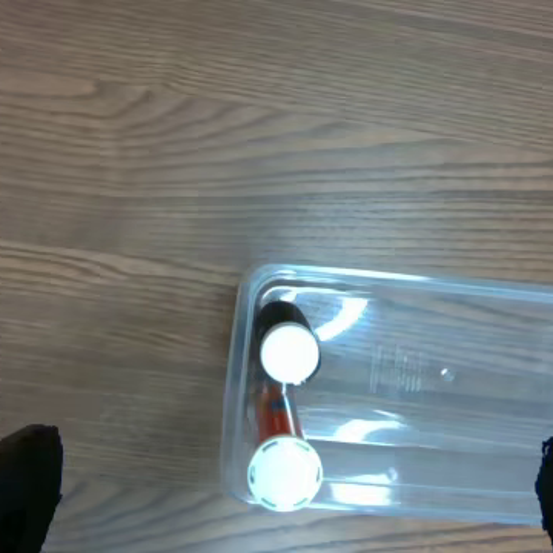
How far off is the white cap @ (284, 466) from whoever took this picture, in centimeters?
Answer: 18 cm.
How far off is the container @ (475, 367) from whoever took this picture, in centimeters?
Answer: 38 cm.
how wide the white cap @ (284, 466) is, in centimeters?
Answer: 3 cm.
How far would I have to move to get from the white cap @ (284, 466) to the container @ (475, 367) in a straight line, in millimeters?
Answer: 243 mm.
